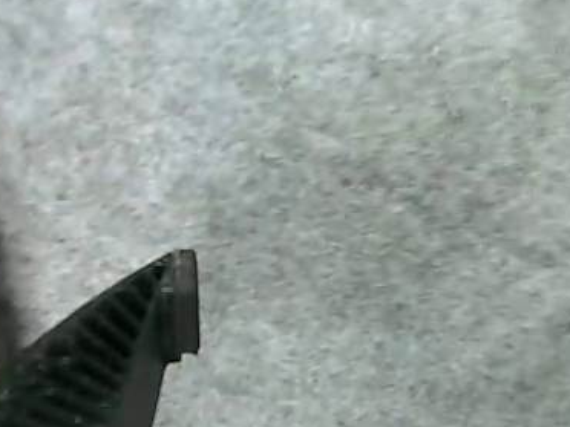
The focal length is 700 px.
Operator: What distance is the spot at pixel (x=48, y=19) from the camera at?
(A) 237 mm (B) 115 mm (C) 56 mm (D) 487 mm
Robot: B
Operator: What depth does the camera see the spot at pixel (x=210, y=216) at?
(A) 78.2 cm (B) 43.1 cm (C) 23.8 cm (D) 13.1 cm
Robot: D
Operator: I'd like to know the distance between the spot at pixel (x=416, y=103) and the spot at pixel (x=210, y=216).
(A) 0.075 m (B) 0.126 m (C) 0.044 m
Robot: C
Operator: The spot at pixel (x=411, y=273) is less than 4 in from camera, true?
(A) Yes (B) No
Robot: B
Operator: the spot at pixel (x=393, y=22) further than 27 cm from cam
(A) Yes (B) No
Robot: B
